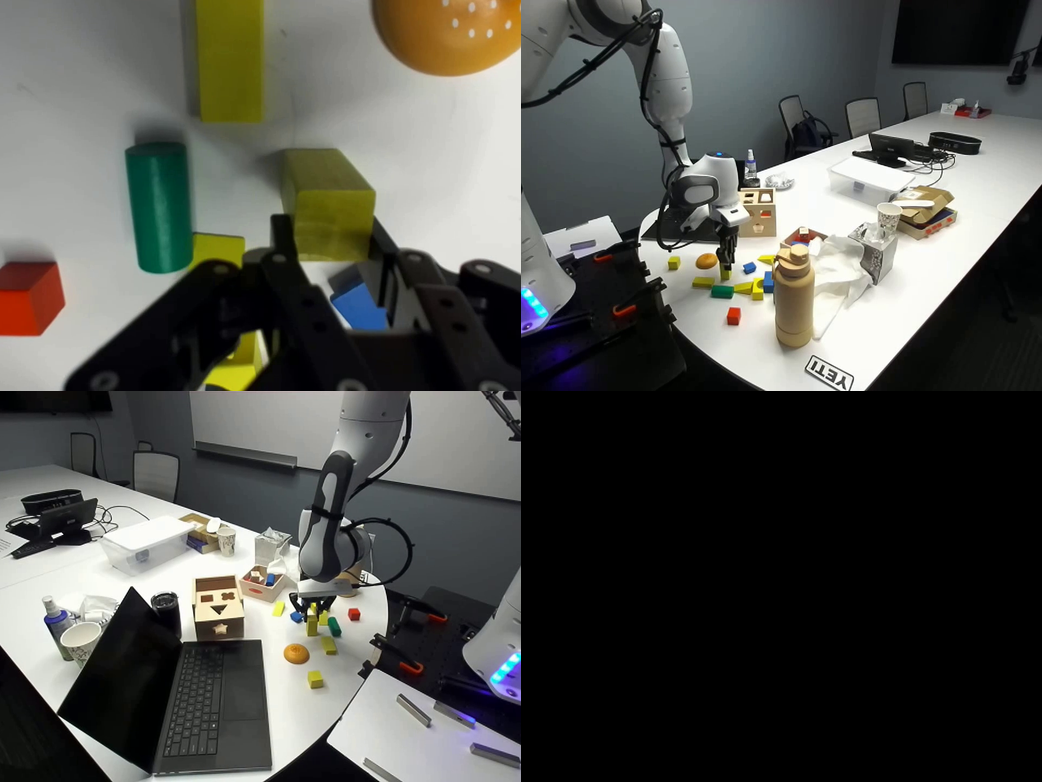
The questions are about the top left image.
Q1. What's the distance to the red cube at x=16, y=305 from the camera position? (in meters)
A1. About 0.193 meters

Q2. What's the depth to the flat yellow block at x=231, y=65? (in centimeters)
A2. About 16.0 centimeters

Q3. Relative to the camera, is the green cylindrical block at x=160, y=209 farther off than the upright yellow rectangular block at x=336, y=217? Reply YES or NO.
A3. YES

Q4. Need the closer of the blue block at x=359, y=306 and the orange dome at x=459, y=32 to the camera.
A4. The orange dome

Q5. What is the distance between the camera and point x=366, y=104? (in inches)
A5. About 7.4 inches

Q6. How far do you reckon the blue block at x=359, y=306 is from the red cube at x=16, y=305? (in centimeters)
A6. About 17.4 centimeters

